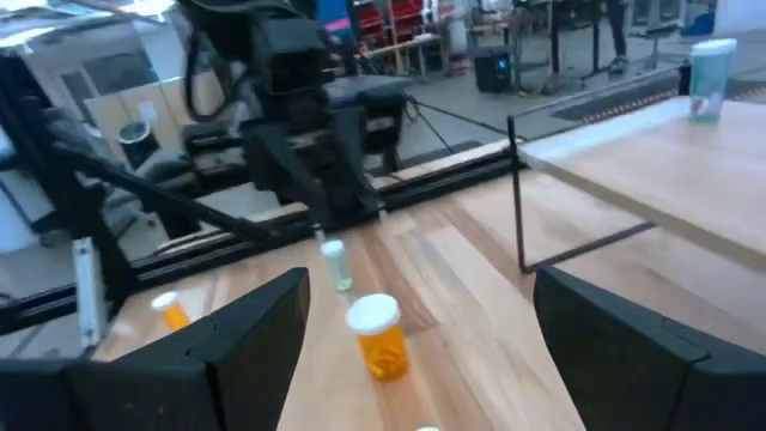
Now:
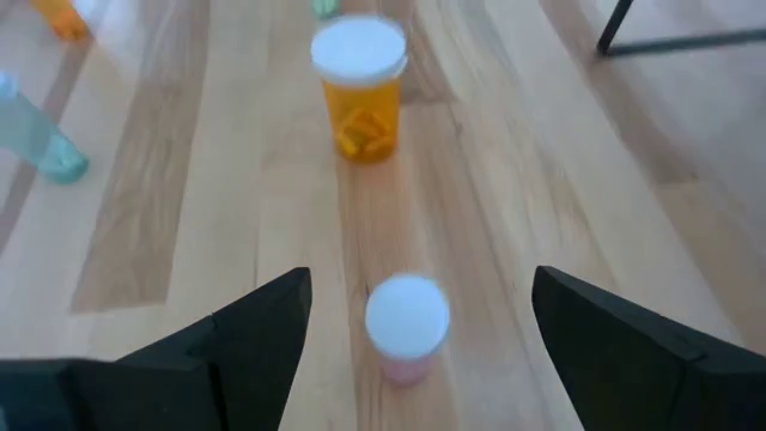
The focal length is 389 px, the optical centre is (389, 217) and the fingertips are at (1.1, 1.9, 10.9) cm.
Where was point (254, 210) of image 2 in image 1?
[324, 429]
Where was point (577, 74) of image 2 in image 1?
[512, 289]
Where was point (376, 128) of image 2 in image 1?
[392, 355]
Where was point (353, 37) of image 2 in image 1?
[369, 306]
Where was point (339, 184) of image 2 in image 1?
[376, 398]
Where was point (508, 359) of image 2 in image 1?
out of view
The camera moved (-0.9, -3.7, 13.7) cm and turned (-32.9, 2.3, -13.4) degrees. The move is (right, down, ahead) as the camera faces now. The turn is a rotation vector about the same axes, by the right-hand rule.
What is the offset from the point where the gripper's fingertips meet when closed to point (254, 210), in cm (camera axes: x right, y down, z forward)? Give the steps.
Same point in image 1: (324, 429)
Lens distortion: small
With the camera's turn undone = (324, 429) rotated by (32.9, -2.3, 13.4) degrees = (298, 170)
Shift in x = 298 - 254 = 44 px
Pixels from centre = 298 - 389 = -91 px
Depth = (focal length · move right - pixels from centre · move ahead) / shift = (389 · (-0.9) - (-91) · 13.7) / 44 = (-350.1 - (-1246.7)) / 44 = 896.6 / 44 = 20.4 cm
Right of the camera = (x - centre x) · depth / focal length = (254 - 389) · 20.4 / 389 = -7.1 cm
Down from the camera = (y - centre y) · depth / focal length = (210 - 217) · 20.4 / 389 = -0.4 cm
Offset = (right, down, depth) - fingertips = (-7.1, -0.4, 20.4) - (1.1, 1.9, 10.9) = (-8.2, -2.3, 9.5) cm
Would the fingertips close on that exact spot? no
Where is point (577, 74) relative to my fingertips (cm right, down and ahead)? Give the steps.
Same point in image 1: (512, 289)
Lens distortion: small
With the camera's turn undone = (512, 289) rotated by (32.9, -2.3, 13.4) degrees = (506, 86)
Shift in x = 506 - 577 = -71 px
Pixels from centre = 506 - 389 = 117 px
Depth = (focal length · move right - pixels from centre · move ahead) / shift = (389 · (-0.9) - 117 · 13.7) / (-71) = (-350.1 - 1602.9) / (-71) = -1953 / (-71) = 27.5 cm
Right of the camera = (x - centre x) · depth / focal length = (577 - 389) · 27.5 / 389 = 13.3 cm
Down from the camera = (y - centre y) · depth / focal length = (74 - 217) · 27.5 / 389 = -10.1 cm
Offset = (right, down, depth) - fingertips = (13.3, -10.1, 27.5) - (1.1, 1.9, 10.9) = (12.2, -12.0, 16.6) cm
Would the fingertips close on that exact spot? no
